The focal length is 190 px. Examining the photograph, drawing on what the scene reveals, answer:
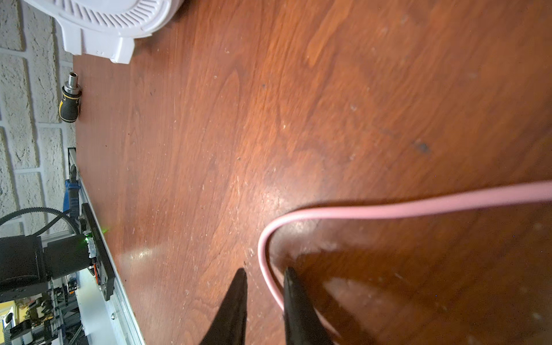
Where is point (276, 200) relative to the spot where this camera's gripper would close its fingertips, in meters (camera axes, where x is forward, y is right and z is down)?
(0.006, 0.007, -0.035)

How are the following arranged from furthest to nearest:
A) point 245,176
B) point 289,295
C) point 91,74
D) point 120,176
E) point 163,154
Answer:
point 91,74, point 120,176, point 163,154, point 245,176, point 289,295

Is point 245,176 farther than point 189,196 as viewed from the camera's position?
No

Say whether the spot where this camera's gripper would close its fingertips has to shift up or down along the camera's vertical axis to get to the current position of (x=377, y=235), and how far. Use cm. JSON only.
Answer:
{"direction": "up", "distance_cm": 2.7}

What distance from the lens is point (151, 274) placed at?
0.22 m

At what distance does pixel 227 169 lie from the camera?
12.2 centimetres

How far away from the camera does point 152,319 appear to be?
23.6cm

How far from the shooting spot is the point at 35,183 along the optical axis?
0.53 m

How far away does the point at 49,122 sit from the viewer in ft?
1.61

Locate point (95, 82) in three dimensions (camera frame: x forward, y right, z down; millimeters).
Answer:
(304, -265, -126)

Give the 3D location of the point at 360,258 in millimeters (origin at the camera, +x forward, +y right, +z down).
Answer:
(77, 38, 34)

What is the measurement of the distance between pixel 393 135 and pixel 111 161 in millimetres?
347

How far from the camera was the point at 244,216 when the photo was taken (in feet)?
0.38

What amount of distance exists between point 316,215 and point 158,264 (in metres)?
0.20

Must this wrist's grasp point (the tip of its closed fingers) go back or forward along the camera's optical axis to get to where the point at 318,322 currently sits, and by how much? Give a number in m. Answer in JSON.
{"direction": "back", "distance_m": 0.032}

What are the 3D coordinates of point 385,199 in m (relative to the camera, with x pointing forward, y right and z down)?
(0.069, 0.043, 0.011)

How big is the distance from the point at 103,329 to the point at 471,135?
2.159ft

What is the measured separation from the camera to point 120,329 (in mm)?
322

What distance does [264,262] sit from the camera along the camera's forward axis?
10.8 centimetres

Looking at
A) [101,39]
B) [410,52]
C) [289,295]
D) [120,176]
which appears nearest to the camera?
[410,52]

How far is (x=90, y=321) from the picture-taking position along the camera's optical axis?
558mm

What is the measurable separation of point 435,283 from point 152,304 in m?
0.28

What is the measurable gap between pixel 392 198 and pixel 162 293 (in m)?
0.24

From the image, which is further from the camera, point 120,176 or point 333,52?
point 120,176

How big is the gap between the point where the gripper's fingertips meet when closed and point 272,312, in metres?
0.03

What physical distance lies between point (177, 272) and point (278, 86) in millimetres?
177

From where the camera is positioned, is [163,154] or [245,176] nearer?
[245,176]
